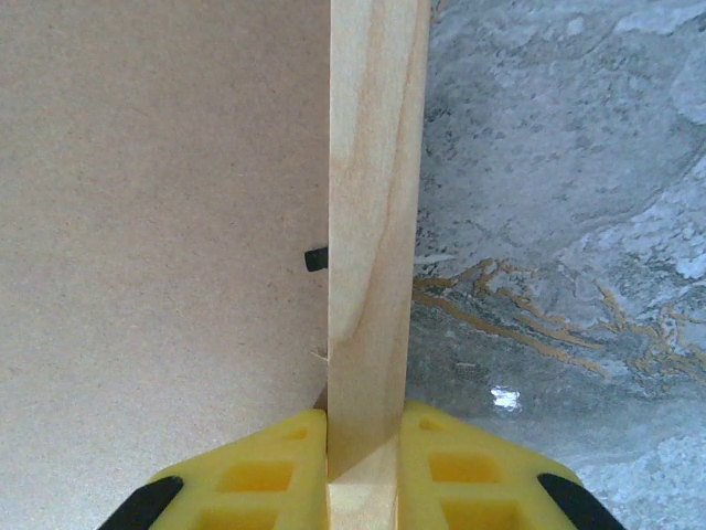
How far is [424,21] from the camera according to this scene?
68mm

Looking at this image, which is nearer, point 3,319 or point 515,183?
point 515,183

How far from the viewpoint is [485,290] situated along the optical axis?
9.0cm

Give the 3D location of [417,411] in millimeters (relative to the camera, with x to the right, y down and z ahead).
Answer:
(13, 29, 86)

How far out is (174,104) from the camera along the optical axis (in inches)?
3.52

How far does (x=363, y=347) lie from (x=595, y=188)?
54 millimetres

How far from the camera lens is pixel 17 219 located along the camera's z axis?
0.102 metres

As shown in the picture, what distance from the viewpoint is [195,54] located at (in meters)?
0.086

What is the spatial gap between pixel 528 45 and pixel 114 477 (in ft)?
0.489

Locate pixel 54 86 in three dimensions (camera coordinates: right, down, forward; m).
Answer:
(-0.065, -0.038, 0.092)

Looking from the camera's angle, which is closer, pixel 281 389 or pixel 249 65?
pixel 249 65

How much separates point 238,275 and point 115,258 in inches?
1.21

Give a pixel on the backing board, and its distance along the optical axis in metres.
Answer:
[166,221], 0.097 metres

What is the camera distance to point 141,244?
0.099 meters

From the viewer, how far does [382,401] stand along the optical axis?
85 millimetres

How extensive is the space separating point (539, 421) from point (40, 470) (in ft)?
0.456

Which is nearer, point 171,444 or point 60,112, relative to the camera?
point 60,112

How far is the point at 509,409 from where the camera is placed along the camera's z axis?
0.098 meters
